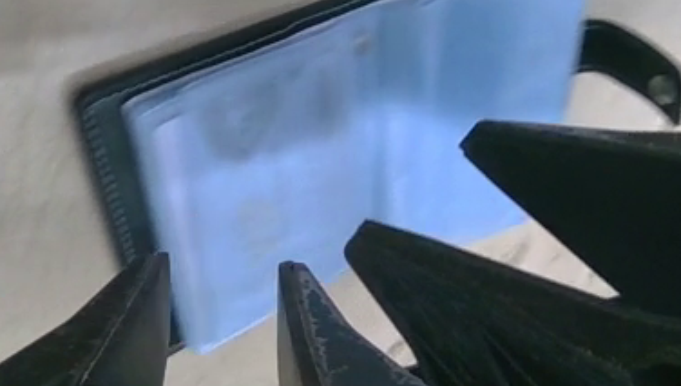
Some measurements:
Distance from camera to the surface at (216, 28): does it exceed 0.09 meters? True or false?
true
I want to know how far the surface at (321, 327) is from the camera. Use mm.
about 107 millimeters
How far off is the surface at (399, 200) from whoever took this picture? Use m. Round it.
about 0.26 meters
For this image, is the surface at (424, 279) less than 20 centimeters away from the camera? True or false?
true
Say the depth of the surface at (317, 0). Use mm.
about 203 millimeters
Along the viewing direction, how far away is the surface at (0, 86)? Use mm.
about 168 millimeters
